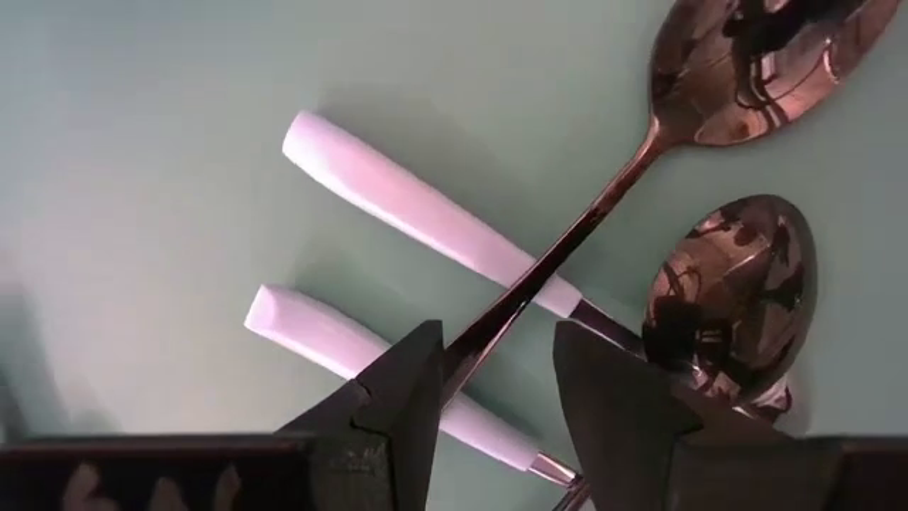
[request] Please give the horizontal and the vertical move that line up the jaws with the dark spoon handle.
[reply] left: 0.006 metres, down: 0.005 metres
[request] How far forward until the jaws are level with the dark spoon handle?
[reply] about 0.007 metres
